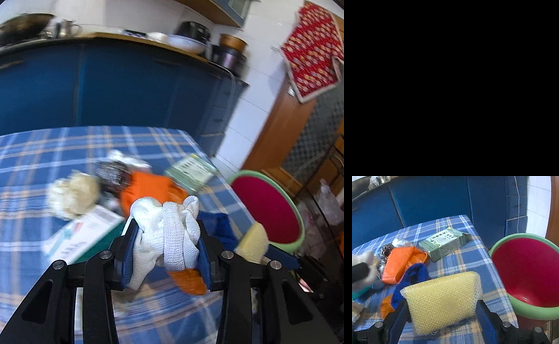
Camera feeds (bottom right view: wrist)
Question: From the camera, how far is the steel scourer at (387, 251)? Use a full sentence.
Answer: The range from the camera to the steel scourer at (387, 251) is 0.219 m.

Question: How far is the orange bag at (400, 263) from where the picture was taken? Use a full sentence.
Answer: Judging by eye, the orange bag at (400, 263) is 0.194 m from the camera.

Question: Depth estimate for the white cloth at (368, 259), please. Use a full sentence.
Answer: The distance between the lens and the white cloth at (368, 259) is 0.116 m.

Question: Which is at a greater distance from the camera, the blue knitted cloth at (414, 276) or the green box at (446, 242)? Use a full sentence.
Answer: Between the blue knitted cloth at (414, 276) and the green box at (446, 242), the object deeper in the scene is the green box.

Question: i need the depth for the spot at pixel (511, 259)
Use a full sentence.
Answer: The spot at pixel (511, 259) appears at a camera distance of 0.324 m.

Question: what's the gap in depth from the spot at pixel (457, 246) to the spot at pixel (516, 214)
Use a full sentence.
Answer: The camera's distance to the spot at pixel (516, 214) is greater than its distance to the spot at pixel (457, 246) by 0.753 m.

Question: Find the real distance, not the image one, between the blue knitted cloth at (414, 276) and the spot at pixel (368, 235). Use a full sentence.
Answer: distance from the blue knitted cloth at (414, 276) to the spot at pixel (368, 235) is roughly 0.625 m

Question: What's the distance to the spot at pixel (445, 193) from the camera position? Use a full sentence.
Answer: The camera is separated from the spot at pixel (445, 193) by 0.623 m.

